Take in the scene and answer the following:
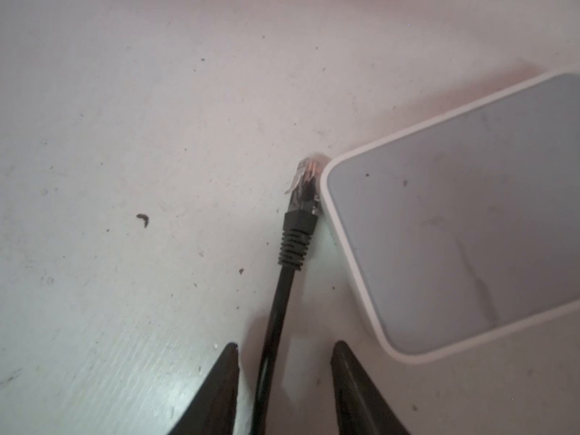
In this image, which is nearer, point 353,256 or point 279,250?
point 353,256

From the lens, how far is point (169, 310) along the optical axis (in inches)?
4.28

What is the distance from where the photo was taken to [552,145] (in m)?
0.085

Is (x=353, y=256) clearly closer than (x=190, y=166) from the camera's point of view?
Yes

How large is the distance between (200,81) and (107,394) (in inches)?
5.82

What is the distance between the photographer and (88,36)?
0.478 feet

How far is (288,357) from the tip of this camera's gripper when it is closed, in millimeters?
8

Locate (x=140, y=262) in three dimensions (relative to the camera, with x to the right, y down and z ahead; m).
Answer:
(-0.072, 0.020, 0.114)

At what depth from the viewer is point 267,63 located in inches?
5.06

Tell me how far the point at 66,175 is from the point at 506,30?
0.760 feet

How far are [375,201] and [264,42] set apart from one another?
0.104 m

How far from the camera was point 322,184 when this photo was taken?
0.298 feet

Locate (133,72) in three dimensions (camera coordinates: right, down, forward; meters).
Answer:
(-0.090, -0.078, 0.137)

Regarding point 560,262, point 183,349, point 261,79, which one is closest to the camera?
point 560,262

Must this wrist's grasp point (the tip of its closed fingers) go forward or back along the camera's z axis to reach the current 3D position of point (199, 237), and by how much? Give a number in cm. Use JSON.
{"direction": "forward", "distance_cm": 2.0}

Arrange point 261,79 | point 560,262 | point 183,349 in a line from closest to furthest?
point 560,262
point 183,349
point 261,79

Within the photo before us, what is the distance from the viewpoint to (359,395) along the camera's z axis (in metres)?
0.067

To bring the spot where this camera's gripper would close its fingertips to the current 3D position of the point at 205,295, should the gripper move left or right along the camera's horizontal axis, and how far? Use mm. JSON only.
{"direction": "left", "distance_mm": 34}

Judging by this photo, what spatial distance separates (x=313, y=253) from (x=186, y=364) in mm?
70

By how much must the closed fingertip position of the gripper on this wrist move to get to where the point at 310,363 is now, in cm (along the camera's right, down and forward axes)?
(1.2, 0.5, 0.5)

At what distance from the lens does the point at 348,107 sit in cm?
11.9

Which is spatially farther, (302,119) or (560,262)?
(302,119)

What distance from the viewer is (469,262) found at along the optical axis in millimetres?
80

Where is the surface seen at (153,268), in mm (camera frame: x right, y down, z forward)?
(-65, 23, 113)

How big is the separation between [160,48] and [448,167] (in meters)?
0.158

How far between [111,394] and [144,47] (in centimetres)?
17.0

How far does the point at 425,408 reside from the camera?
93 mm
